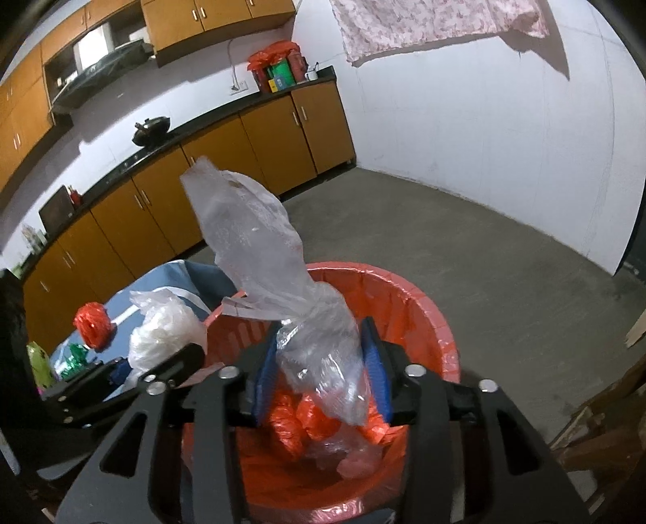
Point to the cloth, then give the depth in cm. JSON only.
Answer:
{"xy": [121, 306], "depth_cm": 37.3}

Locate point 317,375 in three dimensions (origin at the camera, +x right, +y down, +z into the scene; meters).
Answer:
(-0.002, 0.047, 0.097)

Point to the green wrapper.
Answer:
(74, 352)

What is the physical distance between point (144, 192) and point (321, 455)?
5.300 feet

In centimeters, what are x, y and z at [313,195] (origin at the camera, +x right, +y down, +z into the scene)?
(-6.8, -46.9, 171.2)

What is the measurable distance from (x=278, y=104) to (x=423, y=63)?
3.123 feet

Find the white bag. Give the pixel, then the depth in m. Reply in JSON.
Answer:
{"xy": [166, 330], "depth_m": 0.131}

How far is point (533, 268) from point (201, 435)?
1.081 m

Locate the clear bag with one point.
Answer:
[282, 282]

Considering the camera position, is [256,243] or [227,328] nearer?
[256,243]

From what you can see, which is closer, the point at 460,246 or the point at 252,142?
the point at 460,246

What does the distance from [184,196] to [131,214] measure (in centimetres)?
38.8

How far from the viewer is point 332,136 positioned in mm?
1686

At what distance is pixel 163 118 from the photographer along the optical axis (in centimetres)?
122.0

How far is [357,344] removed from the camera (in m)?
0.100

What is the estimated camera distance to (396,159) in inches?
58.60

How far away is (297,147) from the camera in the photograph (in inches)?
63.09

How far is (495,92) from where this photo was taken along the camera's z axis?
0.657 metres

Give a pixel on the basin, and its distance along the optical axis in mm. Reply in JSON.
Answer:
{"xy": [428, 315], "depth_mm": 204}

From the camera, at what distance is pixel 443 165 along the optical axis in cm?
118.7

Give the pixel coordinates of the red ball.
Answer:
(91, 325)

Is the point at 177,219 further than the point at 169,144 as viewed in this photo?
Yes

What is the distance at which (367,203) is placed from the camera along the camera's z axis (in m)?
1.421
